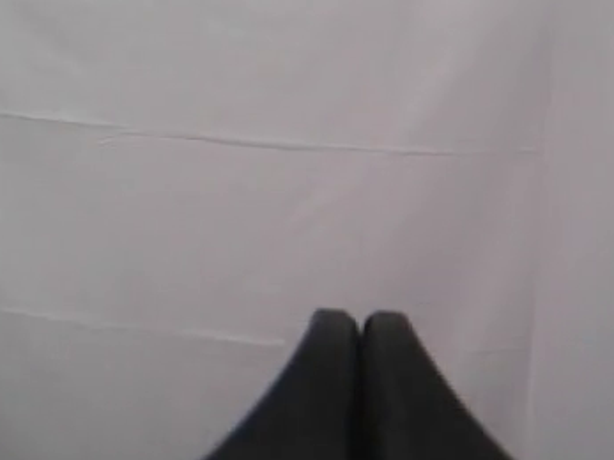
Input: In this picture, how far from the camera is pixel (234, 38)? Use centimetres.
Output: Somewhere near 106.1 centimetres.
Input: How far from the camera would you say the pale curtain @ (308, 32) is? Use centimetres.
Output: Maybe 105.5 centimetres.
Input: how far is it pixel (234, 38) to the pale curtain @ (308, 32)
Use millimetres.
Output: 92 millimetres or so.
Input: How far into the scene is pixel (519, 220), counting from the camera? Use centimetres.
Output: Maybe 107.4 centimetres.
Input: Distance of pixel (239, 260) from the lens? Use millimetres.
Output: Maybe 1108 millimetres.
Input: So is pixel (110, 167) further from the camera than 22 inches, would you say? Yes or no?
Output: Yes
